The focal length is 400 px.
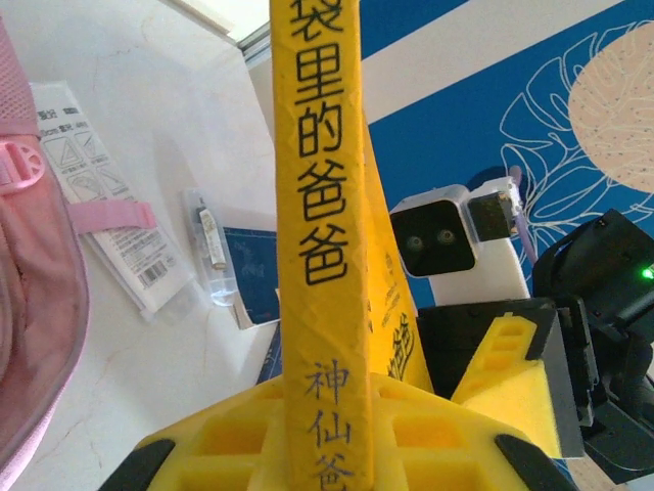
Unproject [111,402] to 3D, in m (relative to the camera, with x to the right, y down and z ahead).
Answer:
(-0.169, 0.123, 0.311)

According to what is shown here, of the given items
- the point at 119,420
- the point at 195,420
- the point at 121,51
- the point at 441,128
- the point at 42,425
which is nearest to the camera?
the point at 195,420

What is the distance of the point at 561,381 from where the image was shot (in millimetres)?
151

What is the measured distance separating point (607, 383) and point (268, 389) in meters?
0.26

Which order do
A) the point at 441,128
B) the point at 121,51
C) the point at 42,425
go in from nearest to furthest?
1. the point at 42,425
2. the point at 121,51
3. the point at 441,128

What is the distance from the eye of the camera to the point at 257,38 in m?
0.75

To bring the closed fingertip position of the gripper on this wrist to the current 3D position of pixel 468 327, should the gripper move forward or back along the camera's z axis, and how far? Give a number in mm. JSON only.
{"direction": "forward", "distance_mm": 114}

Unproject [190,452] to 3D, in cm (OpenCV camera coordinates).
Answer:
(-2.1, 3.1, 6.0)

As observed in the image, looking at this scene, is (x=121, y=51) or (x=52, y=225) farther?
(x=121, y=51)

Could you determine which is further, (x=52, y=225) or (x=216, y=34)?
(x=216, y=34)

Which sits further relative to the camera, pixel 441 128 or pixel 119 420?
pixel 441 128

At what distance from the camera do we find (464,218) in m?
0.20

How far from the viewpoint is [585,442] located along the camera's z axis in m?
0.25

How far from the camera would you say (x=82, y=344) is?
9.54 inches

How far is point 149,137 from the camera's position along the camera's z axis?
446 millimetres

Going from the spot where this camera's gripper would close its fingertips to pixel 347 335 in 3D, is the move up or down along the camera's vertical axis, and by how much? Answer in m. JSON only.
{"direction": "up", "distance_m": 0.023}

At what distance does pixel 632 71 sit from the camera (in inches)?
21.91

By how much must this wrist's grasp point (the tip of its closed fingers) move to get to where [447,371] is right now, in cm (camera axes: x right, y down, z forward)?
(6.3, 3.3, 12.2)

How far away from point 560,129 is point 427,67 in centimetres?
23.1

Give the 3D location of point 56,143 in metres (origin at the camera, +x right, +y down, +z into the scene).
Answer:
(-0.231, -0.086, 0.339)

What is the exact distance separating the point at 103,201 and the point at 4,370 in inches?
6.59

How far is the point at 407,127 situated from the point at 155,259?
47.8cm

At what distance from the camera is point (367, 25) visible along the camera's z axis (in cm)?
70.3

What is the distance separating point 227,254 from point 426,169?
379 mm

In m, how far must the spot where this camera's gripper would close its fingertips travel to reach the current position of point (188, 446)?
0.04

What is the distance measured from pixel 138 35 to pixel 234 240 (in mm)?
279

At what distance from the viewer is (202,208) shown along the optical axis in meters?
0.47
